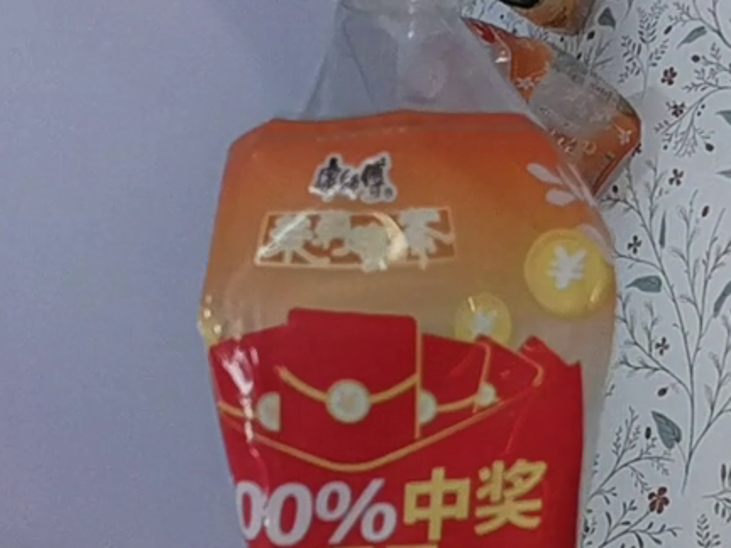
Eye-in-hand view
Measured from the camera, the spot at 39,283 is 61.2 centimeters away.
Measured from the camera, the spot at 188,46 is 69.9 centimeters away.
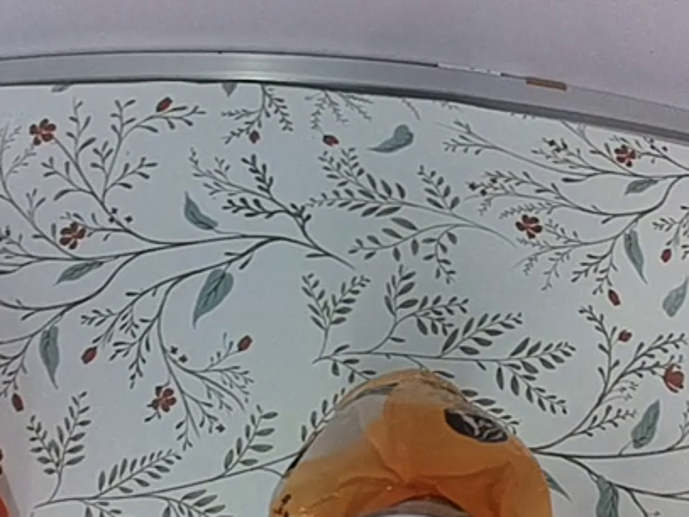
Measured from the camera, the spot at 2,446 is 26.2 centimeters away.
Measured from the camera, the spot at 483,114 is 34.2 centimeters away.
